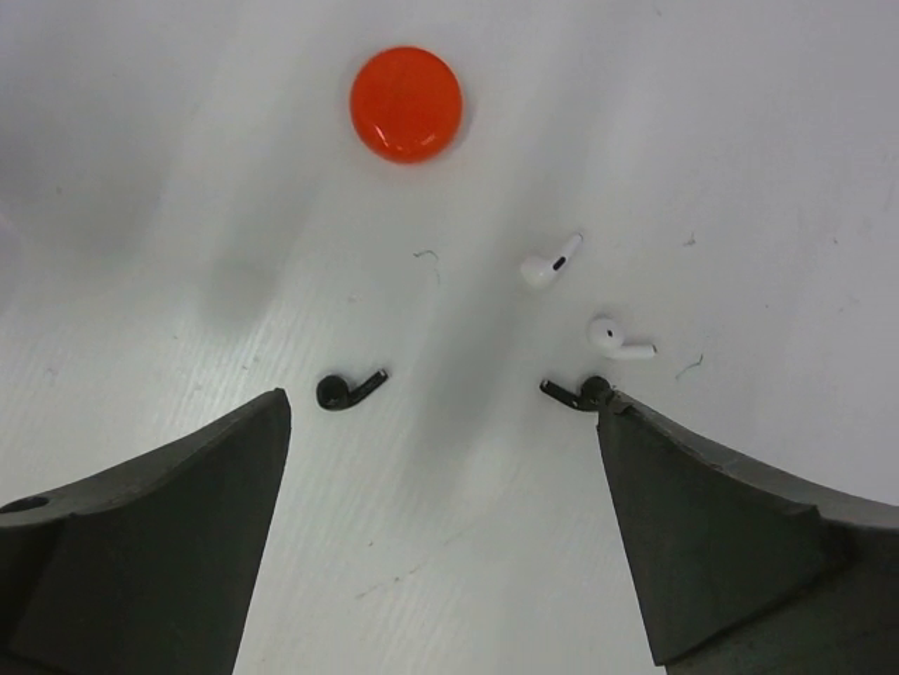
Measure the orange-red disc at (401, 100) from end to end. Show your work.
Actual span ≈ 4.8 cm
Opposite edges: (365, 64), (447, 145)
Span in the image = √((447 - 365)² + (145 - 64)²) = 115 px
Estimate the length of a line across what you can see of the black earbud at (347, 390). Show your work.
Actual span ≈ 2.7 cm
Opposite edges: (316, 394), (376, 388)
Span in the image = √((376 - 316)² + (394 - 388)²) = 60 px
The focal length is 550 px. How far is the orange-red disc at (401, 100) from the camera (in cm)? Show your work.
Depth = focal length · actual span / span in the image = 550 · 4.8 / 115 = 23.0 cm
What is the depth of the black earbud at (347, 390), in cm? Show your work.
Depth = focal length · actual span / span in the image = 550 · 2.7 / 60 = 24.8 cm
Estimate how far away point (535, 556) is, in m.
0.26
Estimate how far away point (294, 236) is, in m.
0.25
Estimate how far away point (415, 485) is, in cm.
25.4
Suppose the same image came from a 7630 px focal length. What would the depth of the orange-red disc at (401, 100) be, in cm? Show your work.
Depth = focal length · actual span / span in the image = 7630 · 4.8 / 115 = 318.5 cm
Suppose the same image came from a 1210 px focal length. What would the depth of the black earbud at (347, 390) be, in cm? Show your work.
Depth = focal length · actual span / span in the image = 1210 · 2.7 / 60 = 54.5 cm
